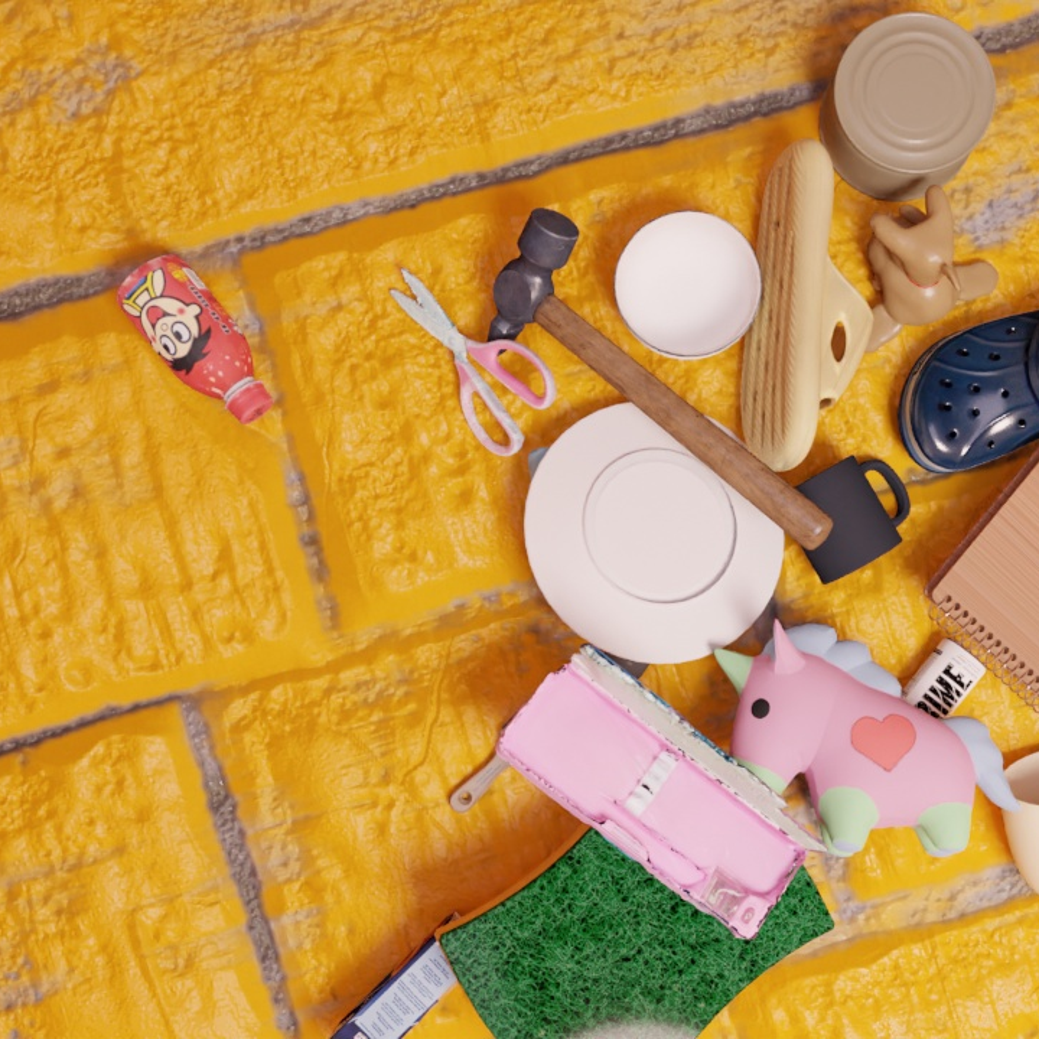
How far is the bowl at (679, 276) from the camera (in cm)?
103.6
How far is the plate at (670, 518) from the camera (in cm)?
102.3
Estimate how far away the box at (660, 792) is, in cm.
91.9
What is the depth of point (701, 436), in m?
0.970
